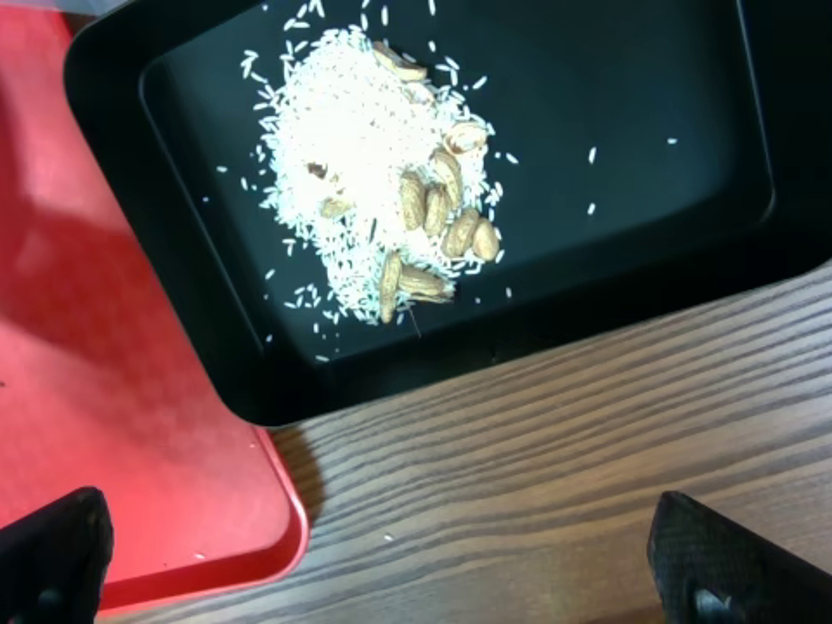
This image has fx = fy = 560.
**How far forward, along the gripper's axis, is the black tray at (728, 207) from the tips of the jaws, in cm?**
16.7 centimeters from the fingertips.

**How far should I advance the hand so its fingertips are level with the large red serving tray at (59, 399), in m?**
About 0.206 meters along the axis.

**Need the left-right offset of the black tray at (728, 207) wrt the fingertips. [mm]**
For the black tray at (728, 207): 150 millimeters right.

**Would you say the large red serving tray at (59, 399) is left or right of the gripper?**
For the large red serving tray at (59, 399), it's left.

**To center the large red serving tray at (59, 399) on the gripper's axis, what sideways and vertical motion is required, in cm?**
To line the gripper up with the large red serving tray at (59, 399) in its own frame, it should move 19.1 centimeters left and 11.4 centimeters down.

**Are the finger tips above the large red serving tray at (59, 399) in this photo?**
No.

